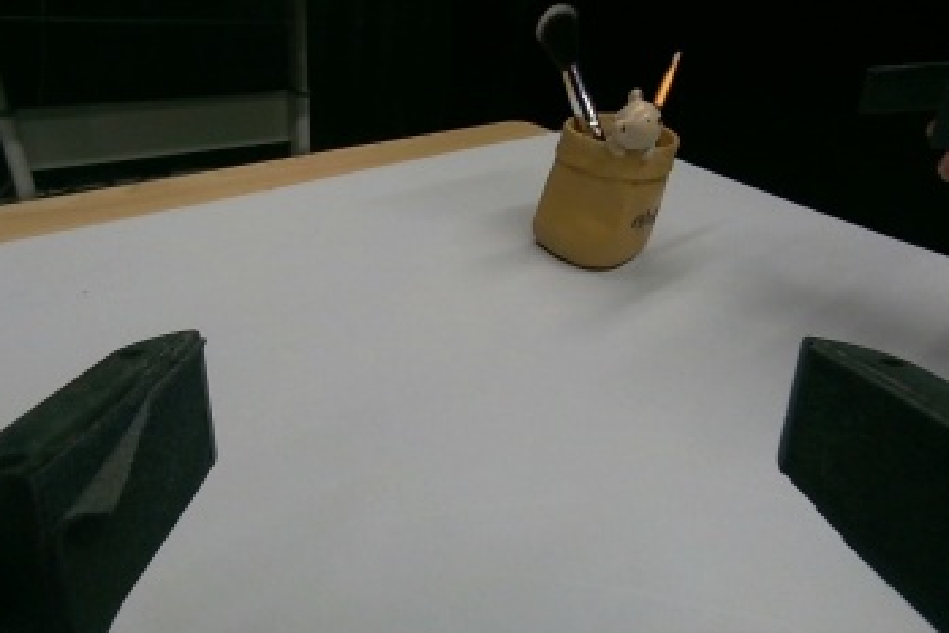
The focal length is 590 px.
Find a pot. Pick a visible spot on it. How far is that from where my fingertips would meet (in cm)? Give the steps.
Where the fingertips would meet: at (486, 366), depth: about 11.4 cm
Pot: at (605, 196), depth: about 35.2 cm
Forward = object depth - fingertip depth = 35.2 - 11.4 = 23.8 cm
Right of the fingertips: about 9.1 cm
Down from the fingertips: about -8.5 cm
Straight-line distance = sqrt(forward^2 + right^2 + down^2) = sqrt(23.8^2 + 9.1^2 + (-8.5)^2) = 26.9 cm
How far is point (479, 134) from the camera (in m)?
0.64
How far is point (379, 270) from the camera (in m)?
0.35
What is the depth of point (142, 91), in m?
1.51
